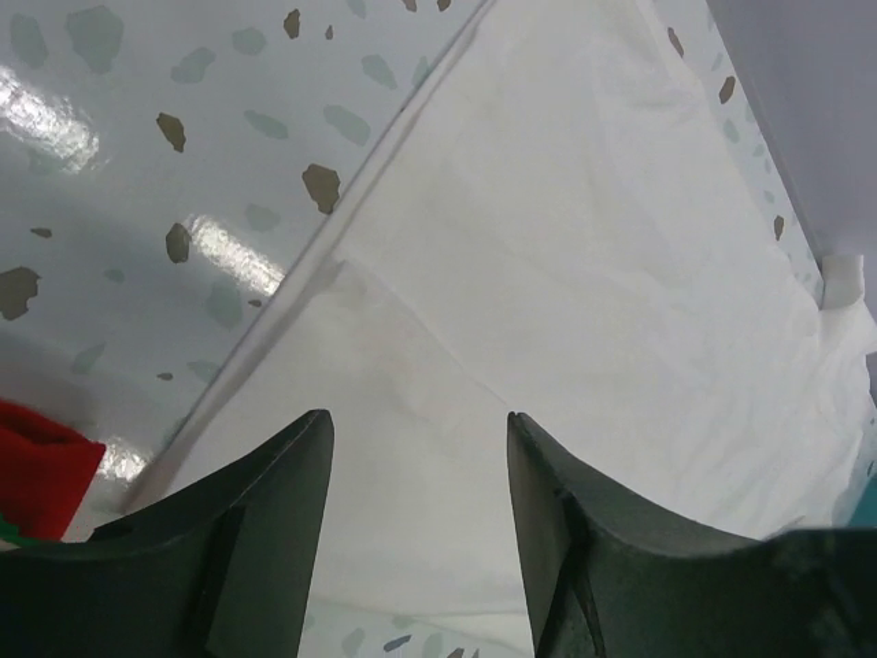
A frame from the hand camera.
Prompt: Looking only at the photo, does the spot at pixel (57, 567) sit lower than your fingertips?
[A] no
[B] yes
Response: B

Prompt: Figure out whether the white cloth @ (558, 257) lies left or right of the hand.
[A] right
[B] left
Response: A

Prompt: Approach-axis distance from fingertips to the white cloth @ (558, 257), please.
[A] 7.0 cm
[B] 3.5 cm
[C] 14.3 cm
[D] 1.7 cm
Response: C

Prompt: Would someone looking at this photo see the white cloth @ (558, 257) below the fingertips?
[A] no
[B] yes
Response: A

